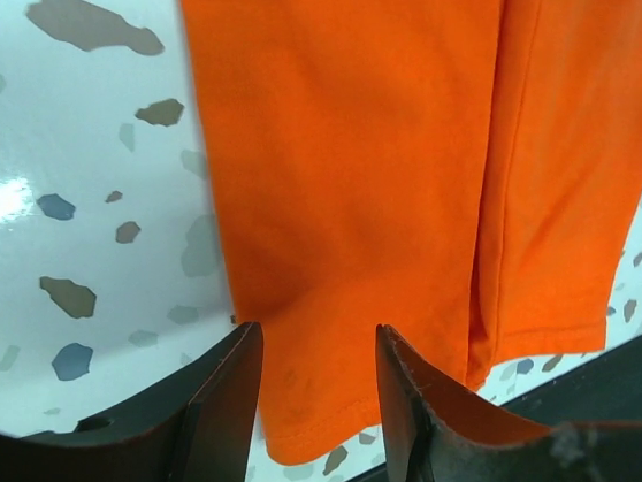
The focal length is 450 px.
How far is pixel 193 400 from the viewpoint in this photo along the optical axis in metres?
0.083

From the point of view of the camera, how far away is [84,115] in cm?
12.9

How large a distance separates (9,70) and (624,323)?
1.139 ft

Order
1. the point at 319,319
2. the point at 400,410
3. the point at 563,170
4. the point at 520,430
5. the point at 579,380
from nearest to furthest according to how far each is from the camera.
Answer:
the point at 520,430 < the point at 400,410 < the point at 319,319 < the point at 563,170 < the point at 579,380

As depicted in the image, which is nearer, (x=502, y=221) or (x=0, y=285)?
(x=0, y=285)

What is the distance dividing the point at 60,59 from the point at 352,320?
0.433ft

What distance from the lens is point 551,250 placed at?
219 millimetres

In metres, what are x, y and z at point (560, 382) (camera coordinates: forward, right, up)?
(0.286, 0.160, -0.094)

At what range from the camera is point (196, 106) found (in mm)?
139

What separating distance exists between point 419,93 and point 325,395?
5.08 inches

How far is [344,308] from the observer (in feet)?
0.599

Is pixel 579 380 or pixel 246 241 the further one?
pixel 579 380

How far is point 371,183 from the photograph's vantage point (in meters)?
0.165

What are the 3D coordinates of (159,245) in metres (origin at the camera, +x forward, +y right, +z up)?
(0.153, -0.054, -0.002)

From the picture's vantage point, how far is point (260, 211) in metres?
0.154

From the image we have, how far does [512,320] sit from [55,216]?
20.6cm

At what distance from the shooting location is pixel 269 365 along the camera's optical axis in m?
0.179

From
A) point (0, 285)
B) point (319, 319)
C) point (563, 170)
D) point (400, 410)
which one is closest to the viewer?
point (400, 410)

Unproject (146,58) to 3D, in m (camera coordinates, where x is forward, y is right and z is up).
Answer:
(0.129, -0.049, 0.051)

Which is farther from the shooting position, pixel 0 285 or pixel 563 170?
pixel 563 170

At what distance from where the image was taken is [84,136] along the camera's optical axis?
0.132 meters

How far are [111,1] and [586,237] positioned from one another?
8.95 inches

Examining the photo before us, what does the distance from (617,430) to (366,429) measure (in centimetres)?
21.8
